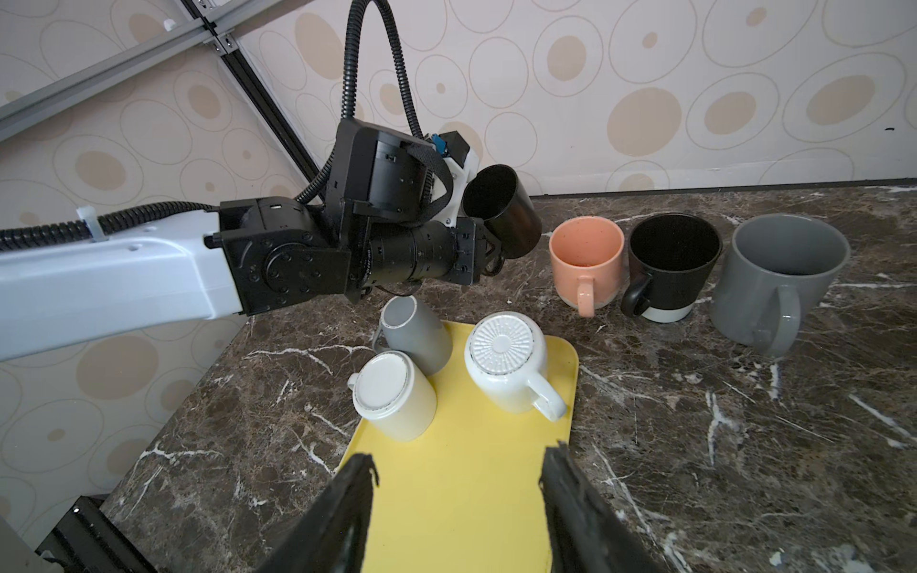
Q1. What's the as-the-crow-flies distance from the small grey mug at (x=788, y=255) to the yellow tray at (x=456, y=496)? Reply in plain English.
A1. A string stretched from the small grey mug at (x=788, y=255) to the yellow tray at (x=456, y=496) would measure 42.3 centimetres.

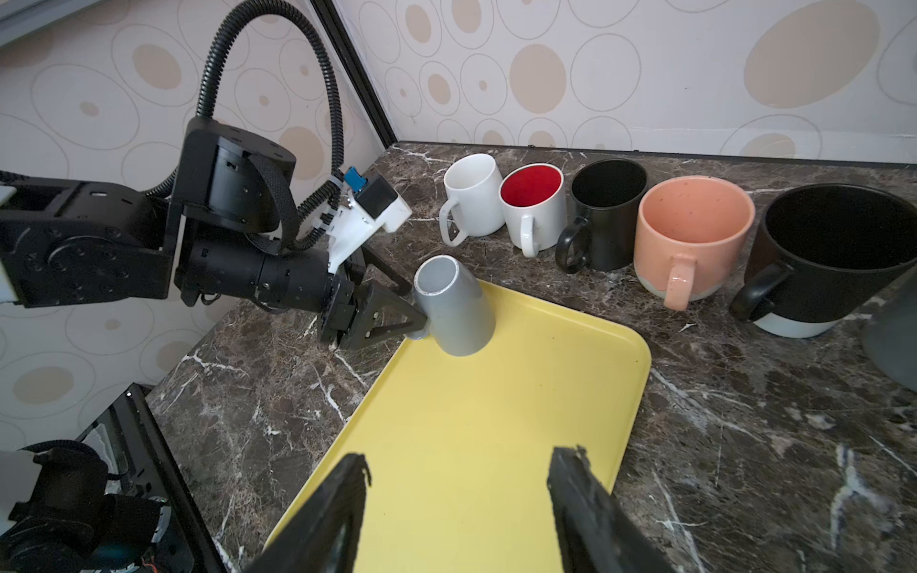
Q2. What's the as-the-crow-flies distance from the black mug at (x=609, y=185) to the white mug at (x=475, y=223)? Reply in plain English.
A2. A string stretched from the black mug at (x=609, y=185) to the white mug at (x=475, y=223) would measure 18.7 centimetres.

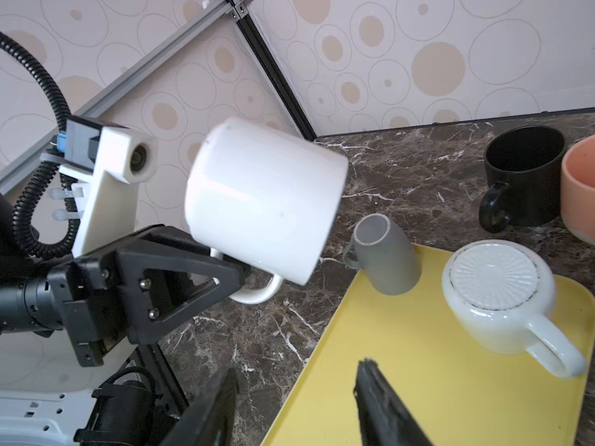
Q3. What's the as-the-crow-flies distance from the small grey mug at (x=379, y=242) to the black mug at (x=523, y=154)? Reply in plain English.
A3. A string stretched from the small grey mug at (x=379, y=242) to the black mug at (x=523, y=154) would measure 23.0 centimetres.

